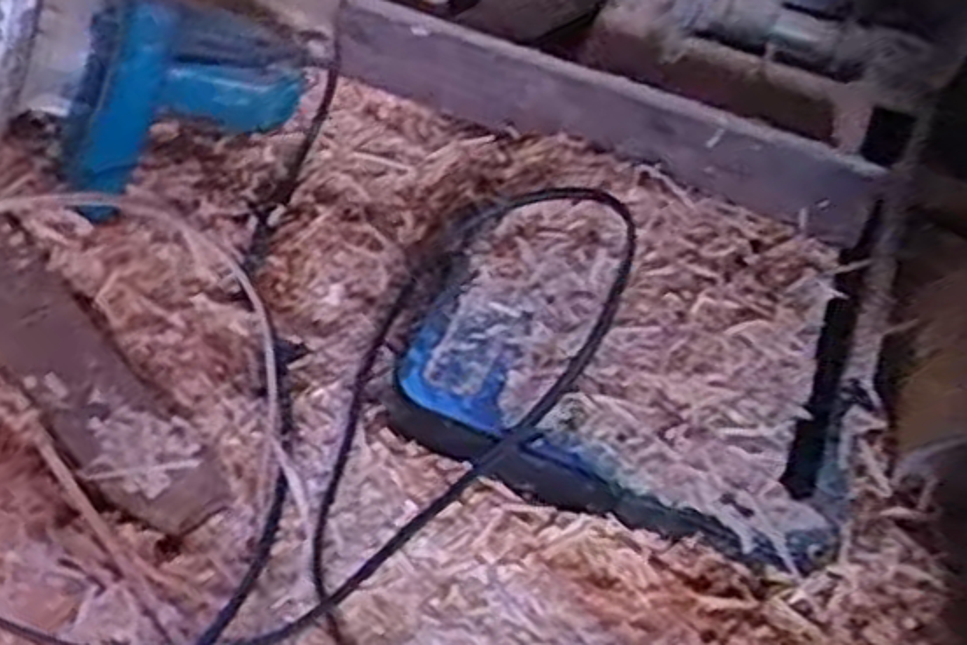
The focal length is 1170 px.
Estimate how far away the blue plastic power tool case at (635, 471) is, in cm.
67.8
